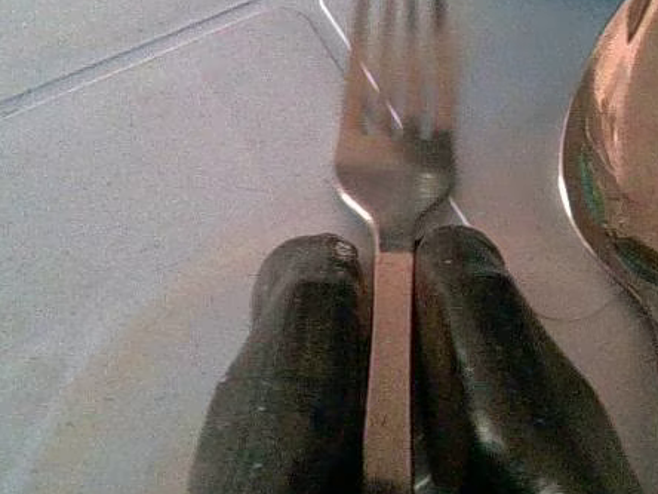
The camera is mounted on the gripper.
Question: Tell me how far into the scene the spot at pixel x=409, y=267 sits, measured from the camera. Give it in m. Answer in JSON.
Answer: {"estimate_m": 0.102}

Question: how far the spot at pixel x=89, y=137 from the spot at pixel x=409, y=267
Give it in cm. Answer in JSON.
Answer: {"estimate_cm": 7.1}

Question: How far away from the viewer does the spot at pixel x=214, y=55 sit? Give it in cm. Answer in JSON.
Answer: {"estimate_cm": 13.1}

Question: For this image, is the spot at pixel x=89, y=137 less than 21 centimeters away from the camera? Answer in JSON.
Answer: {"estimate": true}

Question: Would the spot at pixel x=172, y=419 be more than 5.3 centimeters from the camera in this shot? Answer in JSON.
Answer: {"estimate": true}

